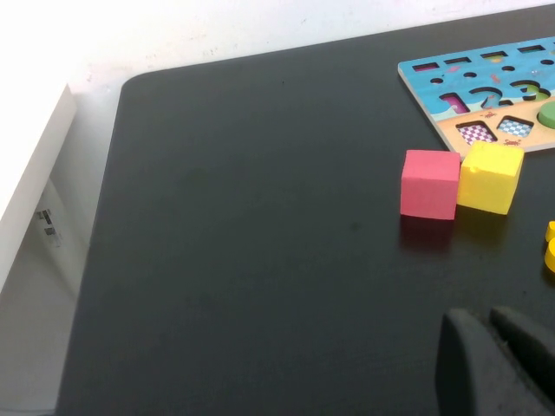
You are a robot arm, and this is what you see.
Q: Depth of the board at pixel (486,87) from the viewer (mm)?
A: About 512 millimetres
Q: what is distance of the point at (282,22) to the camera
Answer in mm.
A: About 637 millimetres
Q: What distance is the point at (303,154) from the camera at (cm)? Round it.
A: About 47 centimetres
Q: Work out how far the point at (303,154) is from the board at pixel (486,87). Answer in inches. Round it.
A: About 8 inches
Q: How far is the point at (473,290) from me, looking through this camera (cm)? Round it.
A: About 33 centimetres
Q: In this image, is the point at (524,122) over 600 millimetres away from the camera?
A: Nope
